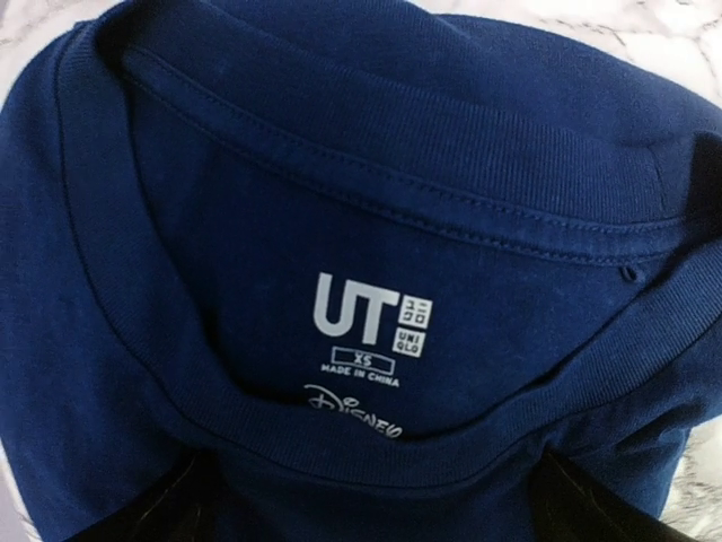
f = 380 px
Need depth of the navy shirt at (339,124) from the camera.
Answer:
70 millimetres
Need depth of the white printed label at (368,328) from the camera.
Answer:
75 millimetres
Need depth of the surface at (553,147) from the camera.
Answer:
69 millimetres
Need depth of the ribbed collar at (451,185) from the camera.
Answer:
69 millimetres
Need depth of the surface at (404,358) from the camera.
Answer:
75 millimetres
Need depth of the surface at (643,14) from the camera.
Answer:
82 millimetres
